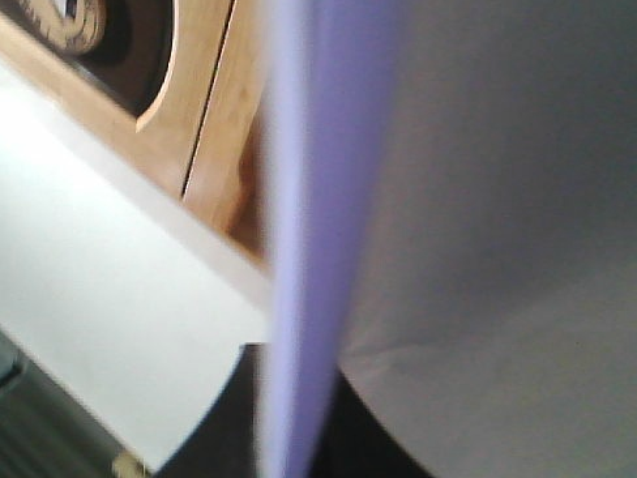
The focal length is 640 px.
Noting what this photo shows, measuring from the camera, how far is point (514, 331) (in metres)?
0.509

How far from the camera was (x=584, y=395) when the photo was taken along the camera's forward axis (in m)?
0.514

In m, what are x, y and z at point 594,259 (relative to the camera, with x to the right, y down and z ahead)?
(0.181, 0.013, 0.436)

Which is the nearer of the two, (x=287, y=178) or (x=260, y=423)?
(x=260, y=423)

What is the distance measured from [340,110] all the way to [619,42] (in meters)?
0.210

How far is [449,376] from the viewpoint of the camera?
579mm

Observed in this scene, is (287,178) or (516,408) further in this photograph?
(516,408)

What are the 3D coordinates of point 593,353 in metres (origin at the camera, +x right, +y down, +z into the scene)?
(0.201, 0.084, 0.490)

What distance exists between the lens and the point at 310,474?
0.081 meters

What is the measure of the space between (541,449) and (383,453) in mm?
533

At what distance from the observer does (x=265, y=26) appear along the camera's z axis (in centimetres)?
70.1

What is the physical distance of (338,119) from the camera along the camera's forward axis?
20.6 centimetres

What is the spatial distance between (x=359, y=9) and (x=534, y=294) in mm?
310

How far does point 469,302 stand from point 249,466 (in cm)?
46.6

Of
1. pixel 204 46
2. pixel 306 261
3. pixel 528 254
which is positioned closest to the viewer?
pixel 306 261

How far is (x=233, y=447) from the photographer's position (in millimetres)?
80

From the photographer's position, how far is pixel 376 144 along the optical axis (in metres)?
0.437

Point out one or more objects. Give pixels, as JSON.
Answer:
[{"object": "sheet", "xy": [491, 196]}]
